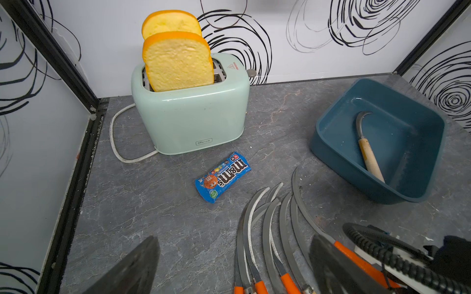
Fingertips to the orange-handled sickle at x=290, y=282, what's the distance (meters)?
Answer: 0.265 meters
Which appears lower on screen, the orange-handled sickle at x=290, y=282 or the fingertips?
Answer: the orange-handled sickle at x=290, y=282
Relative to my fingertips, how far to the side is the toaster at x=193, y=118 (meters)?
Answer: left by 0.077 meters
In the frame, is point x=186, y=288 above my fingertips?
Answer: no
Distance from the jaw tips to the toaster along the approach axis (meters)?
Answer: 0.245 meters
